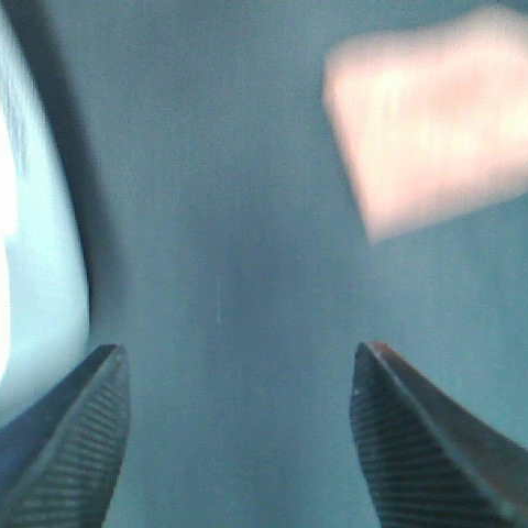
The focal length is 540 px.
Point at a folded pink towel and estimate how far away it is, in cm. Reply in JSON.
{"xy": [446, 116], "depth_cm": 45.8}
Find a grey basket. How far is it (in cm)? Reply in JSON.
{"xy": [33, 275], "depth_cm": 31.0}
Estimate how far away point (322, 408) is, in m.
0.422
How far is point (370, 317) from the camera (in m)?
0.433
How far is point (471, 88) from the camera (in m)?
0.461
